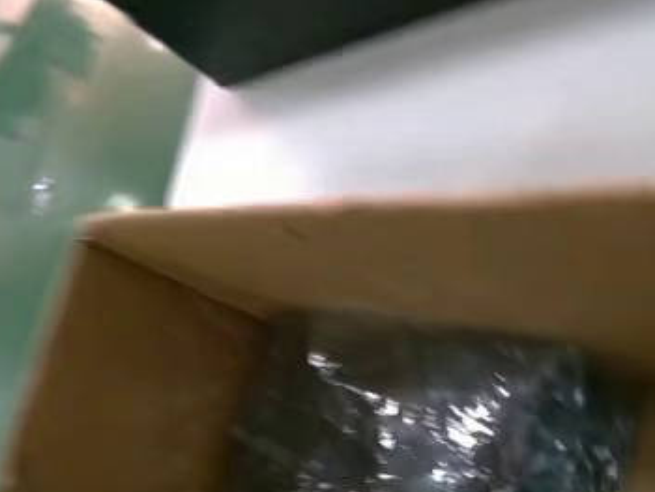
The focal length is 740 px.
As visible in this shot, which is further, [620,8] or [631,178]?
[620,8]

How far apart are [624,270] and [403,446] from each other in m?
0.15

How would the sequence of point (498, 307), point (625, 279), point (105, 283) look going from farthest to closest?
point (105, 283), point (498, 307), point (625, 279)

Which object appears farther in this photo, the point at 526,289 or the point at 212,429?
the point at 212,429

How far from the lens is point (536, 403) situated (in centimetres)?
26.8

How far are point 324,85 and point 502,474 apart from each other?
30.2 cm

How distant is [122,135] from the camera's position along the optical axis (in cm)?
256.2

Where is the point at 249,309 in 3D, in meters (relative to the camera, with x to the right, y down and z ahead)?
(-0.036, 0.030, 0.343)

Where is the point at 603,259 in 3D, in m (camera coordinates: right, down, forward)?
(0.069, 0.003, 0.183)

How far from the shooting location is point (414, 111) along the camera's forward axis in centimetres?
43.3

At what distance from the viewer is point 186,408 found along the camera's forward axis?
323mm

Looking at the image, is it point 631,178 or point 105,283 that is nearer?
point 105,283

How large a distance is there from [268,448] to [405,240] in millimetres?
182

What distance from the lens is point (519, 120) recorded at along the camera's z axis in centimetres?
38.3

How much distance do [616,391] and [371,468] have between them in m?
0.11

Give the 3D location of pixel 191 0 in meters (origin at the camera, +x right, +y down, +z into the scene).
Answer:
(-0.084, -0.151, 0.475)

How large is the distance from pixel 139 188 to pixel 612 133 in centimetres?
215.4

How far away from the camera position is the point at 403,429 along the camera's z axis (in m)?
0.31

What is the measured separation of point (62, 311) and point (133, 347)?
3.5 cm

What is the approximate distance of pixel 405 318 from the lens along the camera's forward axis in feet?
0.95

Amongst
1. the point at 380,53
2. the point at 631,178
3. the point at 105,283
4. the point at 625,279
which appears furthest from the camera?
the point at 380,53

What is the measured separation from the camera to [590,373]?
0.897 ft

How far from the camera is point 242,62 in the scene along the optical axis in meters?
0.53
